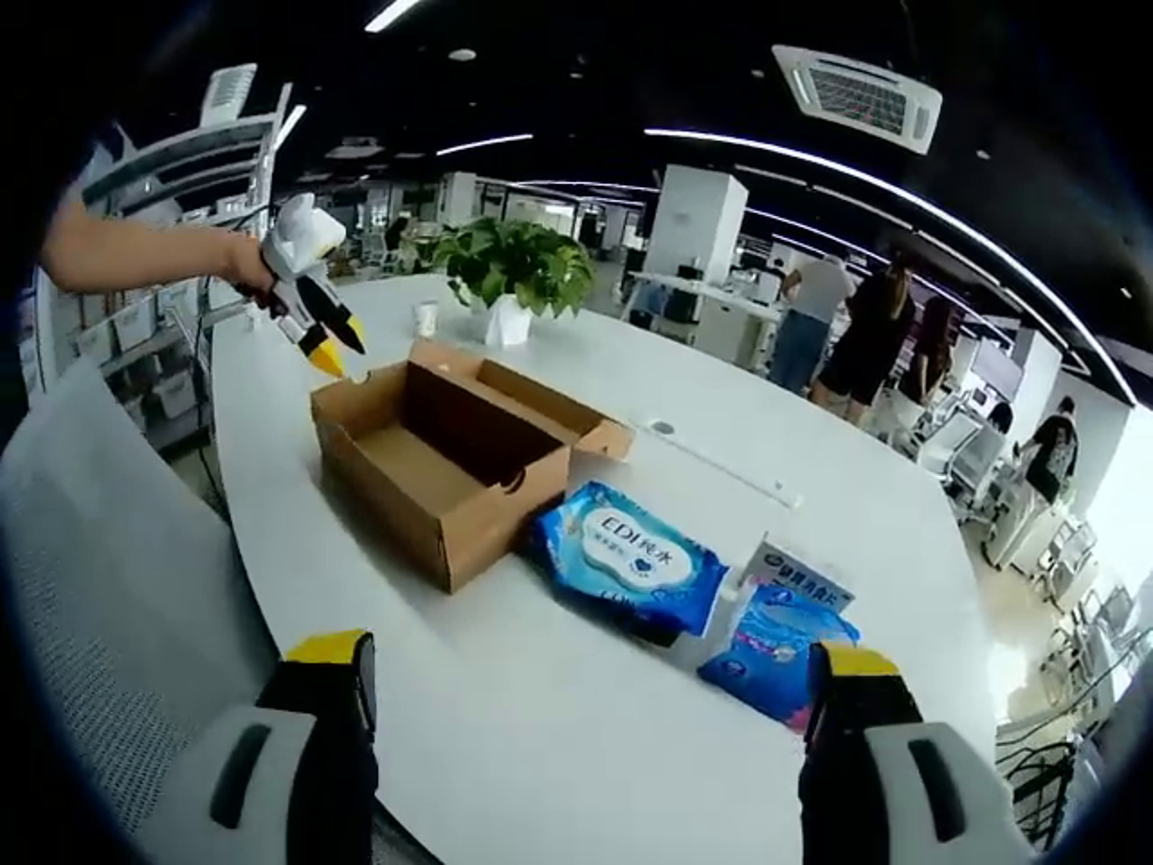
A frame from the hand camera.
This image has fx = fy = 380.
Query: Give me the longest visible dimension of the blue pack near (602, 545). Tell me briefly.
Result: 6.6 inches.
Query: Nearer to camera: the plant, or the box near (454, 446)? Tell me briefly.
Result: Should be the box.
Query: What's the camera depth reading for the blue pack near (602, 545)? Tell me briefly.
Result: I'd say 13.1 inches.
